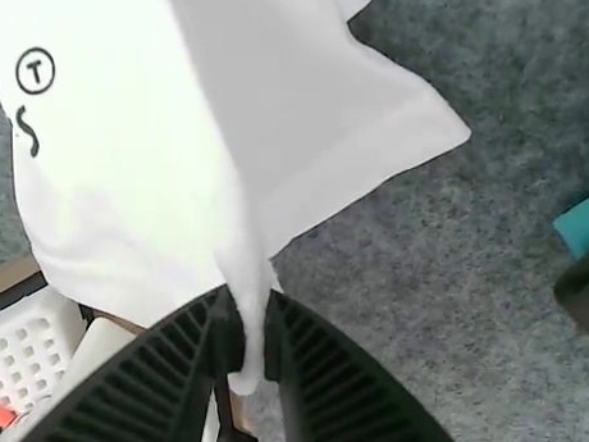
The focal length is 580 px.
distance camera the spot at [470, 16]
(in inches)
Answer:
Approximately 6.1 inches.
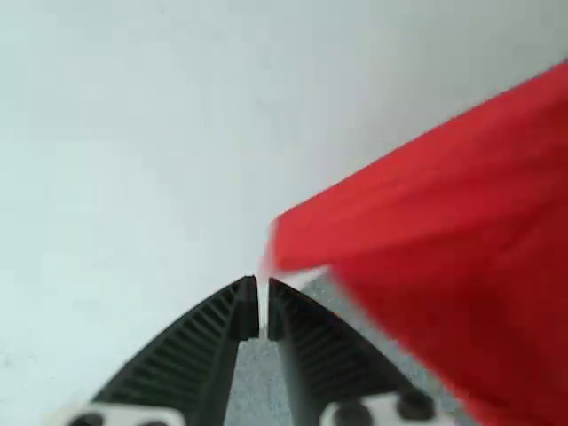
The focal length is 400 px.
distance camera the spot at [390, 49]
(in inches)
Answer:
Approximately 12.6 inches.
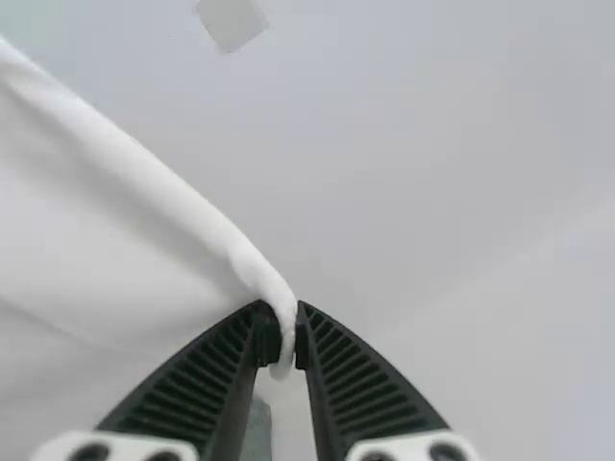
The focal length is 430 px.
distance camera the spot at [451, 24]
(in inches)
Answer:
Approximately 21.0 inches.
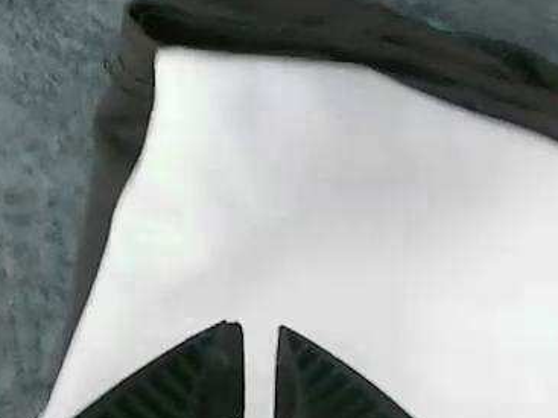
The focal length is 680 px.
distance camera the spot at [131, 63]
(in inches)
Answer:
Approximately 6.6 inches.
